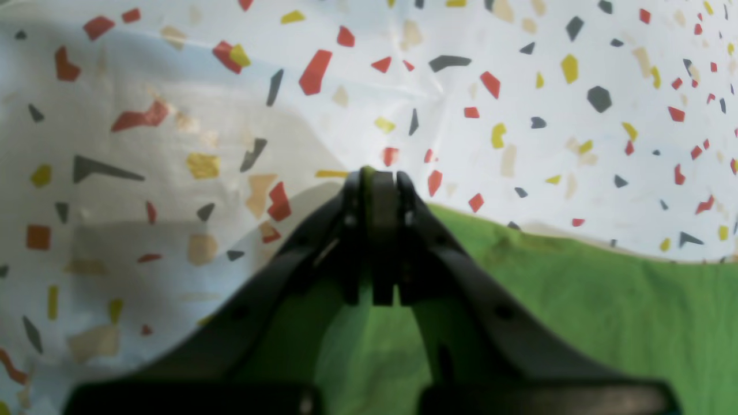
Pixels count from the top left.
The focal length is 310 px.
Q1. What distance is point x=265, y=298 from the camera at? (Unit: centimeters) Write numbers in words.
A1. Seven centimetres

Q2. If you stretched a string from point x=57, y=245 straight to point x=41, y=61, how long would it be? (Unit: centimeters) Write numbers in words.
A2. Seven centimetres

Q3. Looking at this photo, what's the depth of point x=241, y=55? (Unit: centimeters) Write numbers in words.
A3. Thirteen centimetres

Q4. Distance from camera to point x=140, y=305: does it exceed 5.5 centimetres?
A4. Yes

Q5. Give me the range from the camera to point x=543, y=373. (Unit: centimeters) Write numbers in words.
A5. Five centimetres

